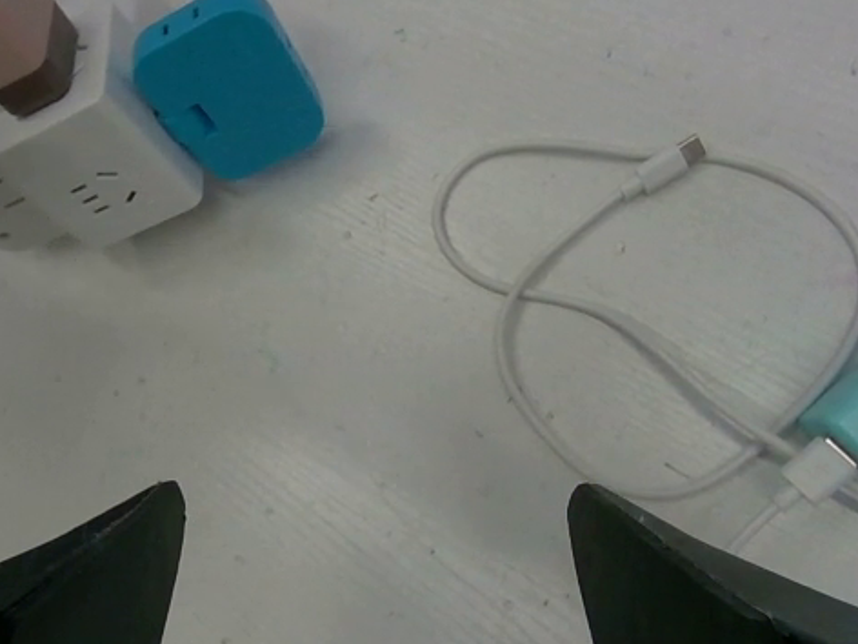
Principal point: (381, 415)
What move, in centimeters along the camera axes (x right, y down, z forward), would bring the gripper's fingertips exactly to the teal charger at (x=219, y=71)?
(-5.6, -14.0, 10.3)

